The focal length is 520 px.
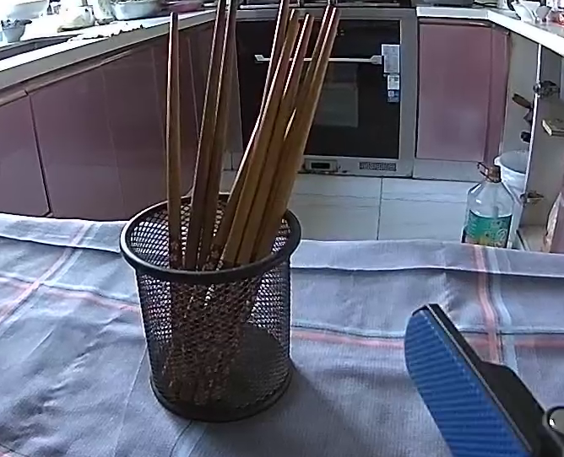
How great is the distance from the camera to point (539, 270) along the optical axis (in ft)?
1.237

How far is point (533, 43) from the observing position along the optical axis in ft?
5.107

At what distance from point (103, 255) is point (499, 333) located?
31.6 cm

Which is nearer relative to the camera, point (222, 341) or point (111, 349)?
point (222, 341)

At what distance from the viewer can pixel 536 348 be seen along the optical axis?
303 millimetres

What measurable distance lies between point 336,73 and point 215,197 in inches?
83.69

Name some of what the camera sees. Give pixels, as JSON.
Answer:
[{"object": "black mesh holder", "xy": [218, 323]}]

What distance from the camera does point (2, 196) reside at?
39.26 inches

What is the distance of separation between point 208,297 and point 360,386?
116 millimetres

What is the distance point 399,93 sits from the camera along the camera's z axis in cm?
225.1

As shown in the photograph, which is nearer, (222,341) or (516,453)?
(516,453)

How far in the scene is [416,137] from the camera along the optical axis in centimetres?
234.3

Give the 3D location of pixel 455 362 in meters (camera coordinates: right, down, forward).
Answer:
(0.035, 0.027, 0.097)

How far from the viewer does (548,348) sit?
0.302m

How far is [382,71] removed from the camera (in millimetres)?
2228

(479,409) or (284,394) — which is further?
(284,394)

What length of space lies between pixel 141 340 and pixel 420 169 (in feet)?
7.330

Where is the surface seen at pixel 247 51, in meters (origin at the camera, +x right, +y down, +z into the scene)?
(-0.145, -0.815, 2.301)
